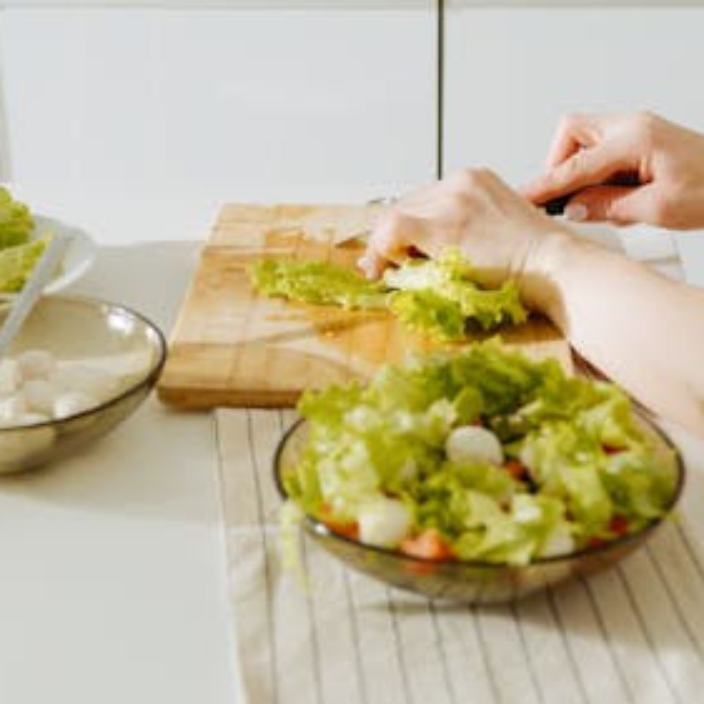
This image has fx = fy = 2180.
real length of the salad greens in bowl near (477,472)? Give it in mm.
~212 mm
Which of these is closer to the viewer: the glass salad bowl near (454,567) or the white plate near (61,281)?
the glass salad bowl
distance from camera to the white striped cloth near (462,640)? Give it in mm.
~1140 mm
